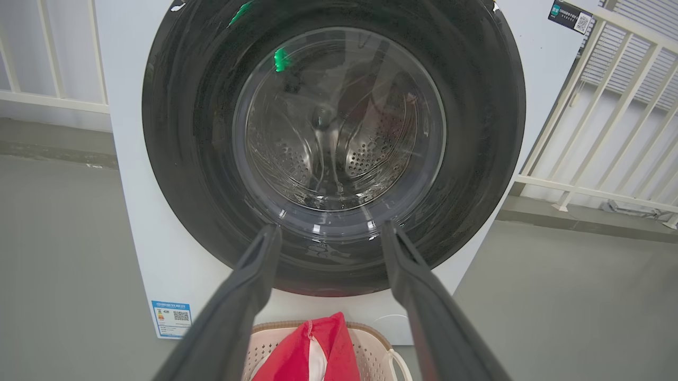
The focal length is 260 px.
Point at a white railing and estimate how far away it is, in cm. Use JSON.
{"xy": [83, 105], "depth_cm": 92.2}
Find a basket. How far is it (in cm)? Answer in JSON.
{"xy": [375, 353], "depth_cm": 45.8}
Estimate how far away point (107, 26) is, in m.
0.251
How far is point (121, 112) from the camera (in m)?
0.296
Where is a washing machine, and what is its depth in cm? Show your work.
Position in the image: (321, 117)
Opposite edges: (120, 172), (516, 172)
Span in pixels = 516 - 120 = 396 px
Real span: about 52.1 cm
Depth = focal length * real span / span in pixels = 260 * 52.1 / 396 = 34.2 cm
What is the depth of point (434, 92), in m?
0.318
